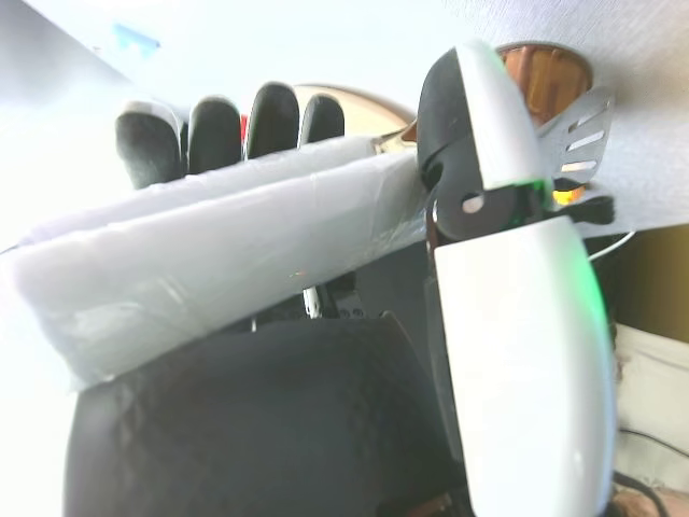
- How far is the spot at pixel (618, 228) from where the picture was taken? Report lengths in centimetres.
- Depth: 39.4 cm.
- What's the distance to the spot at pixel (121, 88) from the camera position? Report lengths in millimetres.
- Roughly 331 mm.
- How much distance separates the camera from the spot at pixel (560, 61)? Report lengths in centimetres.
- Around 15.2 cm.
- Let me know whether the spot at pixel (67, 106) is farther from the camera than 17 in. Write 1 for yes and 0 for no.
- 0
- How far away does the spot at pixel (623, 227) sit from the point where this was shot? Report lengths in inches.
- 15.2 in from the camera.
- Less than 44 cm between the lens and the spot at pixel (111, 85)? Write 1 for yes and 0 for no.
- 1
